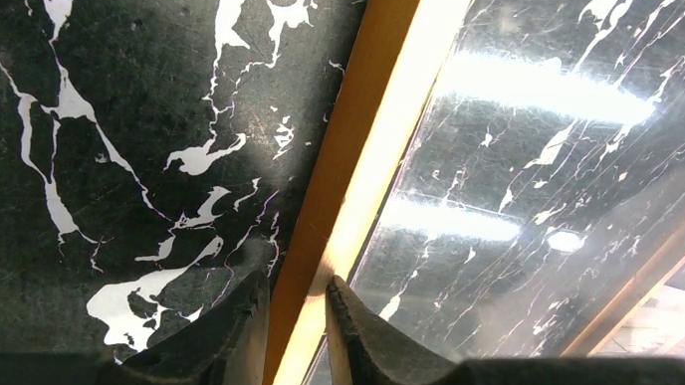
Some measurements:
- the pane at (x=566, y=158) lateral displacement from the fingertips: Right: 5.0 inches
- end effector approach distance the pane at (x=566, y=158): 2.8 inches
